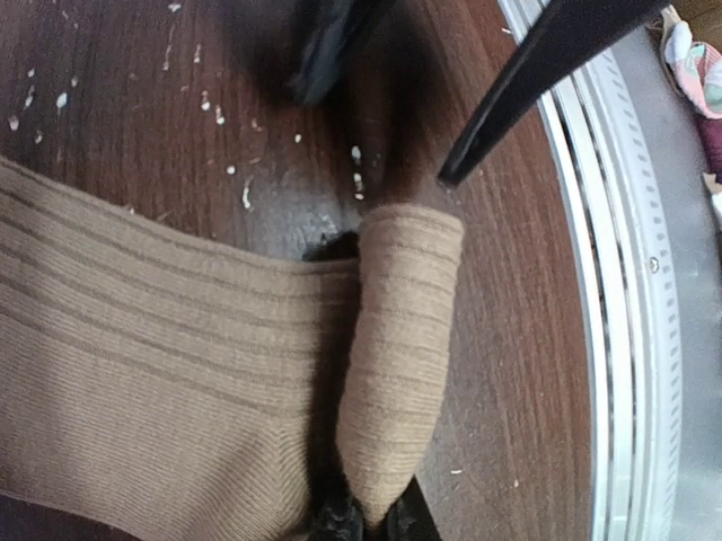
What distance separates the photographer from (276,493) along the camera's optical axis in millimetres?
82

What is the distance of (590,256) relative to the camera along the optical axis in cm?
16.1

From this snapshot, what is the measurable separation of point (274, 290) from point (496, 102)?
6.9 centimetres

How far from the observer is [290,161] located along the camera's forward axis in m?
0.099

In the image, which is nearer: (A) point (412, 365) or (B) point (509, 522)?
(A) point (412, 365)

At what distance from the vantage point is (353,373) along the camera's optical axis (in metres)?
0.085

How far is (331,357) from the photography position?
0.095m

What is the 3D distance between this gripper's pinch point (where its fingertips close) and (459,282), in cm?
6.6

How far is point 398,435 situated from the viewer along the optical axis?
7.8 cm

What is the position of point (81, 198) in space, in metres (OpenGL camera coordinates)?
(-0.070, 0.020, -0.072)

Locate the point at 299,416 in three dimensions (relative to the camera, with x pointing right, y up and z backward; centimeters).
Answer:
(-1.8, -3.4, -8.9)

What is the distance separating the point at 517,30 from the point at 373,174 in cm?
13.6

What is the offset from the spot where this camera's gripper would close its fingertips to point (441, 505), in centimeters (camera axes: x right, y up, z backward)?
(2.2, -2.1, -1.6)

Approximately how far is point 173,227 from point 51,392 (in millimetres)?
51

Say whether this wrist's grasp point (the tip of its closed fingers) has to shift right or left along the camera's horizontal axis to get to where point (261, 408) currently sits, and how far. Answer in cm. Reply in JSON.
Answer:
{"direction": "left", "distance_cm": 2.8}

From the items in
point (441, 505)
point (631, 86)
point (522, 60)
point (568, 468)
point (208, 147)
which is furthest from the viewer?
point (631, 86)

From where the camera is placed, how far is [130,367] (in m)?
0.074

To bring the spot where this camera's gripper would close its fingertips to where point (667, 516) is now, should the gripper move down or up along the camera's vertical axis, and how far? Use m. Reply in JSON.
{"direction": "down", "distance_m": 0.137}

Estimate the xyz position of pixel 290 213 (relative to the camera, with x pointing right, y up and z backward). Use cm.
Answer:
(-2.1, 1.8, -9.7)

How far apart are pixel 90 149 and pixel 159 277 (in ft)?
0.128

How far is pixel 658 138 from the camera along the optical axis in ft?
0.763

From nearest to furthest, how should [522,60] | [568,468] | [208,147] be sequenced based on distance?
[522,60]
[208,147]
[568,468]

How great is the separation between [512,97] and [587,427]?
0.151 metres

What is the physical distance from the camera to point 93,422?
6.8cm

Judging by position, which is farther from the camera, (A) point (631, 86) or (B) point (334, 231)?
(A) point (631, 86)

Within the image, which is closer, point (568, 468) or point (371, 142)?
point (371, 142)

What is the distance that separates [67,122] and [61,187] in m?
0.019
